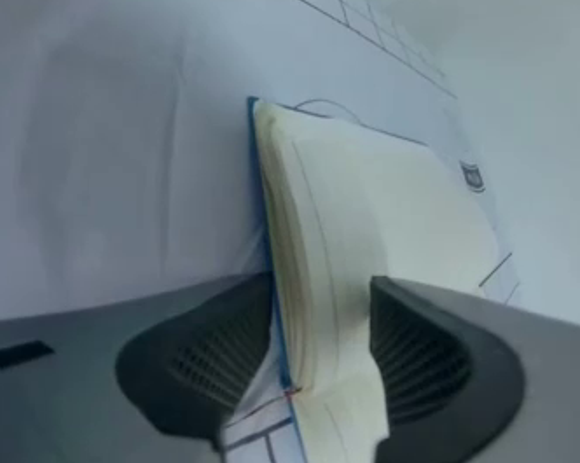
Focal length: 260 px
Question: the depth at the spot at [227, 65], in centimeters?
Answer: The spot at [227, 65] sits about 13.0 cm away.

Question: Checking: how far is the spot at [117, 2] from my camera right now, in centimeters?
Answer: About 9.4 cm from the camera.

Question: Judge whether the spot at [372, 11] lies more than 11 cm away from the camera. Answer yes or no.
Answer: Yes

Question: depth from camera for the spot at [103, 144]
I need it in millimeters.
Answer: 94 mm or so.

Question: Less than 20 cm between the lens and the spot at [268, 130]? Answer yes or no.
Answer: Yes

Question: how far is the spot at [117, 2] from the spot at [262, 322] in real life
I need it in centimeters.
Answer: It comes to 17.9 cm.

